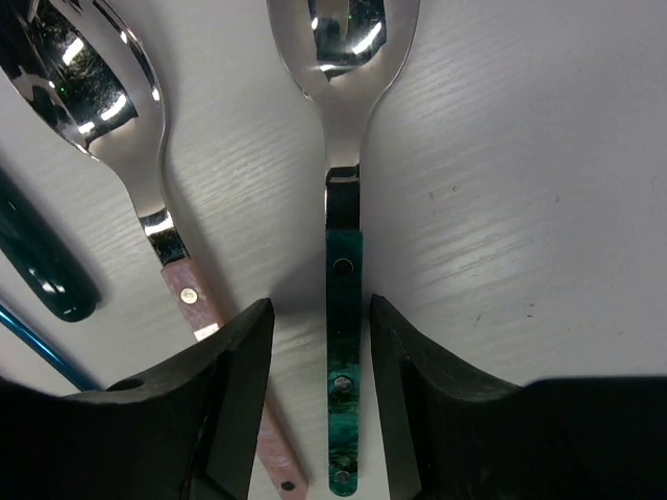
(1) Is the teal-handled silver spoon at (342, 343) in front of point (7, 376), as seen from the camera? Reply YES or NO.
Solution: YES
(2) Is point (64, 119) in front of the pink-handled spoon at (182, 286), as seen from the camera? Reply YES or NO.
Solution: YES
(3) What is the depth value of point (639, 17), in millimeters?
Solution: It's 120 mm away.
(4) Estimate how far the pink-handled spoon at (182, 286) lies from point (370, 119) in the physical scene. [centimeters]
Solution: Just about 8.6 cm.
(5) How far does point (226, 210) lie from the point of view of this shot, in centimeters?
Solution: Depth: 14.4 cm.
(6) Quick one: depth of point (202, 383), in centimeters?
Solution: About 7.6 cm from the camera.
